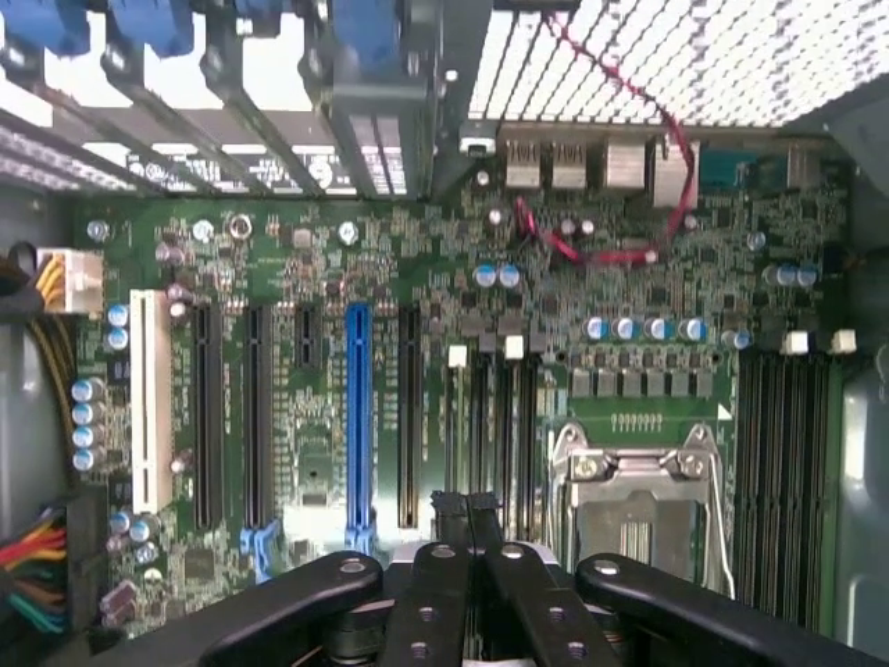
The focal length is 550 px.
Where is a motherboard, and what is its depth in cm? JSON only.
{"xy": [307, 367], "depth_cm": 22.1}
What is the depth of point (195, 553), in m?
0.23
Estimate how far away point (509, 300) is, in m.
0.23
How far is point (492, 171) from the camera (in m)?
0.22
